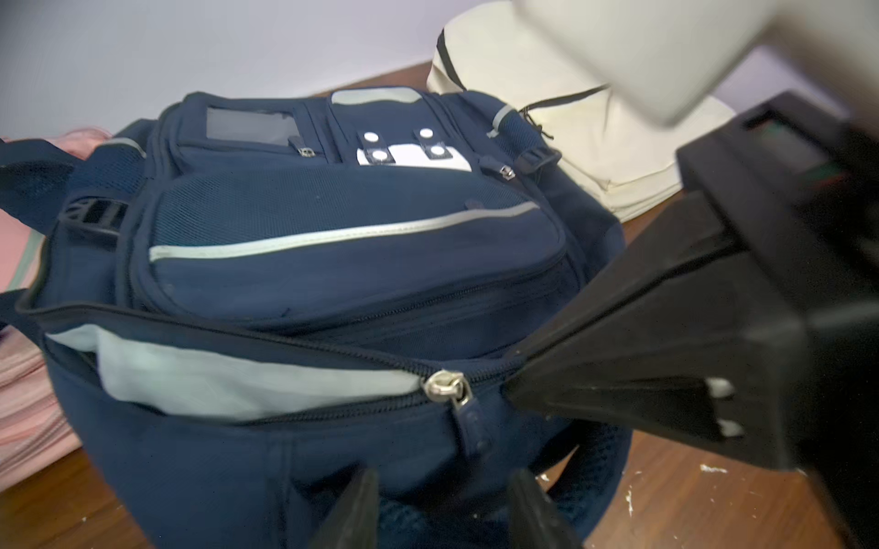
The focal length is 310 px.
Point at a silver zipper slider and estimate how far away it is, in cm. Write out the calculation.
Position in the image: (447, 385)
Endpoints: (436, 372), (460, 408)
Size in the image = sqrt((460 - 436)**2 + (408 - 372)**2) = 43 px
True size ~ 1.4 cm
Distance from the camera = focal length * true size / size in the image = 310 * 1.4 / 43 = 10.1 cm
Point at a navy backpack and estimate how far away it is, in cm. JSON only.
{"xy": [303, 266], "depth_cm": 15.3}
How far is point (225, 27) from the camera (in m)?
0.39
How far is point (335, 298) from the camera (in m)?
0.14
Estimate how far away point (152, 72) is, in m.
0.38
